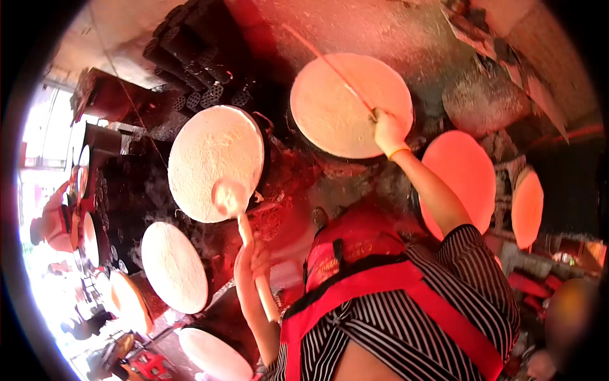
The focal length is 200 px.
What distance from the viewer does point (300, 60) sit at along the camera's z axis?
107.8 centimetres

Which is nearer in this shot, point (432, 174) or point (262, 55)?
point (432, 174)

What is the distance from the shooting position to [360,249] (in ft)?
1.46

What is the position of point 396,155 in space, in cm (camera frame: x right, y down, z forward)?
(18.0, -8.9, 40.9)

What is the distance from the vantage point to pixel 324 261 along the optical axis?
486mm

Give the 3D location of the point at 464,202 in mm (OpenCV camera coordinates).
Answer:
(480, 24, 498)

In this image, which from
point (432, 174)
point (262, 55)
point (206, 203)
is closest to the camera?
point (432, 174)

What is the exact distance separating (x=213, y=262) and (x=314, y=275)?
1.400 feet

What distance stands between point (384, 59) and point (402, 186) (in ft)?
2.70

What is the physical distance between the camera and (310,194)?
137.5 centimetres

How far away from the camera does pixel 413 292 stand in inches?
8.04

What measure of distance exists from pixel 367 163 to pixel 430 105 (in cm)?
118.6

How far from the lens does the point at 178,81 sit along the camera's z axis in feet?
2.36

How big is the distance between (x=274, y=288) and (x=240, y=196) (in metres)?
1.20

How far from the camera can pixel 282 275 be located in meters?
1.40

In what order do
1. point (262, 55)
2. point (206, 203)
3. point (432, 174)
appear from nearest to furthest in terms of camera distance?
point (432, 174) → point (206, 203) → point (262, 55)

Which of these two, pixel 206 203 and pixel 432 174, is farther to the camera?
pixel 206 203

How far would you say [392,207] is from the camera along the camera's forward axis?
2.575ft

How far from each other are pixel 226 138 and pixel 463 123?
108.9 cm

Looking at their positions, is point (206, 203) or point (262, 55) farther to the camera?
point (262, 55)

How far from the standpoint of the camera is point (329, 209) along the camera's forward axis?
1.40 m

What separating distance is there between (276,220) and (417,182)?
1.13 metres

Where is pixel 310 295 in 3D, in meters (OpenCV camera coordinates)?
(-0.010, 0.164, 0.291)
